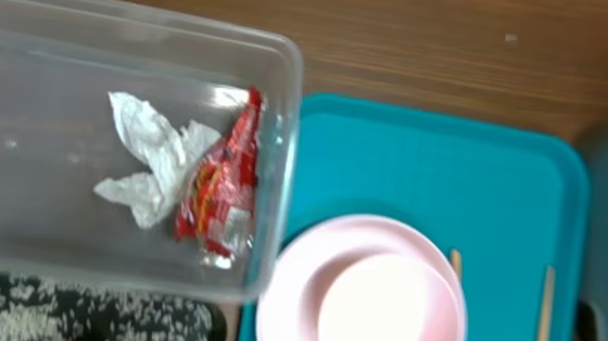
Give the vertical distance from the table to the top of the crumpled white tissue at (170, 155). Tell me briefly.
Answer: It reaches 3 cm.
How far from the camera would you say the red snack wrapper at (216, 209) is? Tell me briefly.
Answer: Depth: 38 cm.
